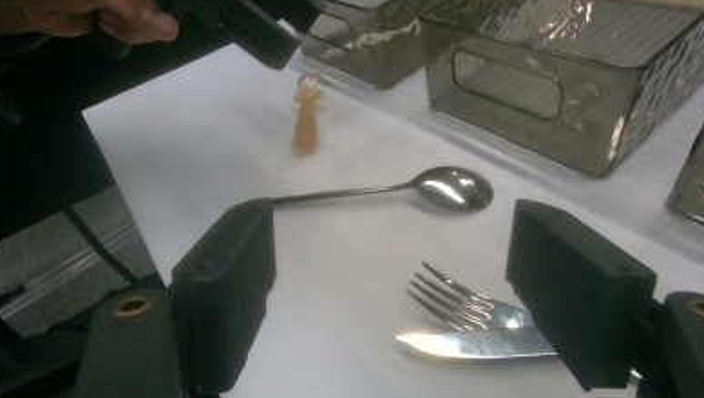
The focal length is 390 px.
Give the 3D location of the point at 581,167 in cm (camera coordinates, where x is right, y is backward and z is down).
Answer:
(14.4, -24.4, -2.0)

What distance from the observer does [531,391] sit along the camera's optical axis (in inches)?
6.70

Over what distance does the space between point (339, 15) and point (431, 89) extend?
0.112 meters

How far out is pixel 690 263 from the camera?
0.195 m

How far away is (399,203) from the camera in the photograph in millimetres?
265

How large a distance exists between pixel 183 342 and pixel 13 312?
1.438 m

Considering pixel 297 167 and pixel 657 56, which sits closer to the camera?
pixel 657 56

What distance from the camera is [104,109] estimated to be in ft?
1.511

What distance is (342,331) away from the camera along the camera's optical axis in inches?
8.21

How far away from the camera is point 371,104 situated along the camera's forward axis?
0.356 meters

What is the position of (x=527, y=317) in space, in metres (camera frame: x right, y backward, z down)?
(0.086, -0.192, 0.058)

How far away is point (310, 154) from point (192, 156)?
4.48 inches

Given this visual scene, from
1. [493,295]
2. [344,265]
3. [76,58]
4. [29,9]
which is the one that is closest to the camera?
[493,295]

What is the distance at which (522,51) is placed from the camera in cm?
22.8

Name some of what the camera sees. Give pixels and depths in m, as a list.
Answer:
- knife blade [475,342]: 0.186 m
- fork [458,308]: 0.204 m

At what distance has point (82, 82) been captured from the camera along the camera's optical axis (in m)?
1.073

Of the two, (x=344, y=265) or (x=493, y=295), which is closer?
(x=493, y=295)

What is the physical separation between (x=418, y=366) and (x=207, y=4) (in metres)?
0.214
